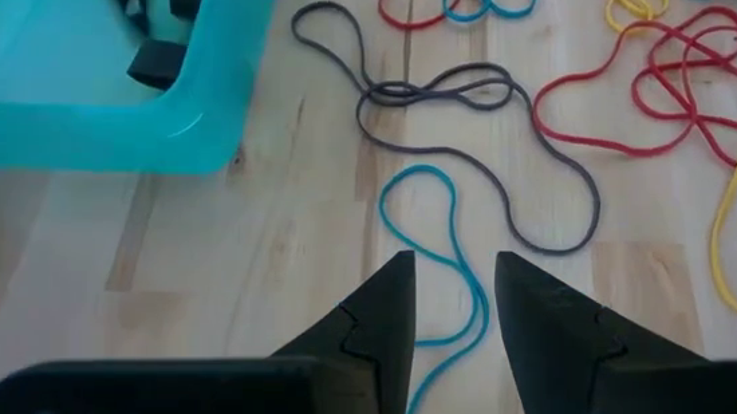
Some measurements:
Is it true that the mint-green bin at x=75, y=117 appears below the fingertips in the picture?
No.
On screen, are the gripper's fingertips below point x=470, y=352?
No.
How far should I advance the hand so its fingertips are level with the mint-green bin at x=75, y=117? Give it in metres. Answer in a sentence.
Along where the gripper points, the separation between its tips and the mint-green bin is 0.058 m.
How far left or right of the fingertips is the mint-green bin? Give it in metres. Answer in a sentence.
To line the gripper up with the mint-green bin, it needs to move 0.134 m left.
